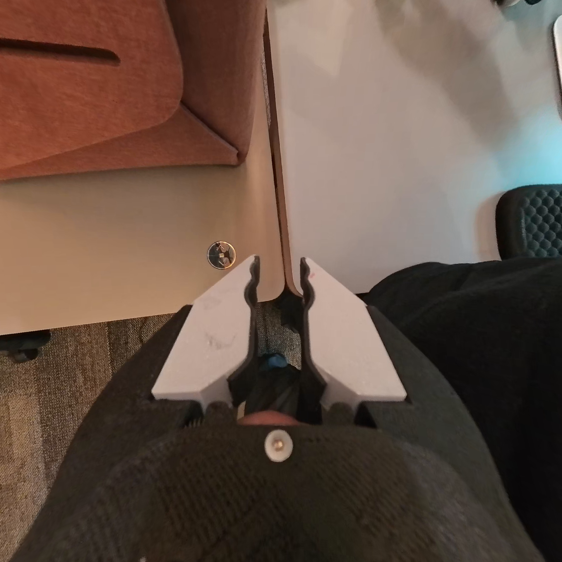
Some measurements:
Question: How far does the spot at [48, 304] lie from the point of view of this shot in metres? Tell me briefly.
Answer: 0.254 meters.

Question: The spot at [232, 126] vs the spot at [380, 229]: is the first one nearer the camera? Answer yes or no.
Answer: Yes

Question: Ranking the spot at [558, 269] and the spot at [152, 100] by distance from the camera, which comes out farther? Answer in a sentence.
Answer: The farther one is the spot at [558, 269].

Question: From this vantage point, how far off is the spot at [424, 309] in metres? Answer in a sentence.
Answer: I'd estimate 0.211 meters.

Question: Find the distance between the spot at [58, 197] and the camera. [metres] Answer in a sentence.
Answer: That's 0.258 meters.

